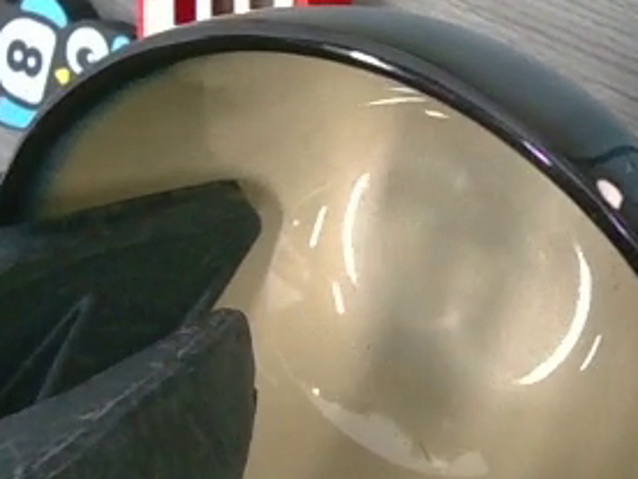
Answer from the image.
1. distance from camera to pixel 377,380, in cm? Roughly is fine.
20 centimetres
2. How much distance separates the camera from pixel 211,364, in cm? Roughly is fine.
14 centimetres
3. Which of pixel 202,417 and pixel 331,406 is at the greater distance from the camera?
Pixel 331,406
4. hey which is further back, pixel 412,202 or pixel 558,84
Pixel 412,202
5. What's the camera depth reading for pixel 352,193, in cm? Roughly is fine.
19 centimetres
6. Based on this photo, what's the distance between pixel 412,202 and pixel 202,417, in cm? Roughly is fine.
7 centimetres
